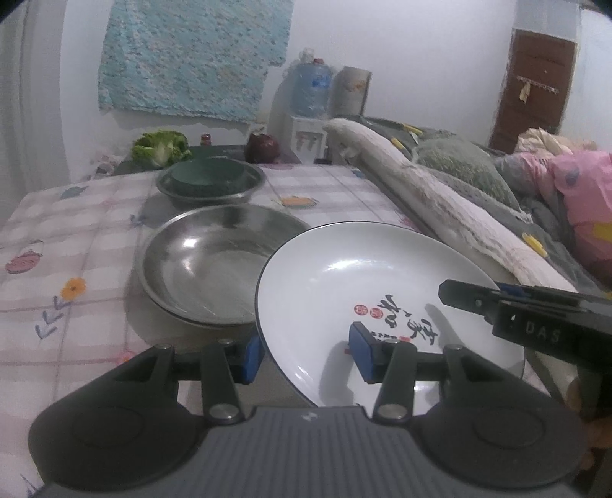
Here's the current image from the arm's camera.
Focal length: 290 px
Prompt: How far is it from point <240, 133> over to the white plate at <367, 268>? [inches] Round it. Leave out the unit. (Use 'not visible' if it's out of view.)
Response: 81

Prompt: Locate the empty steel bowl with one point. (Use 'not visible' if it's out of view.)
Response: <214, 261>

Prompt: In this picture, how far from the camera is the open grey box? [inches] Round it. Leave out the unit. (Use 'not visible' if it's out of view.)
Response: not visible

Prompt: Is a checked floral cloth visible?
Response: yes

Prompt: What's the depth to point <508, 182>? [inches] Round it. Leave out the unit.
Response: 26

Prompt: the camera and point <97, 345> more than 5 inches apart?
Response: yes

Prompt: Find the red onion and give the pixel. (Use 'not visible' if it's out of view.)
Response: <262, 148>

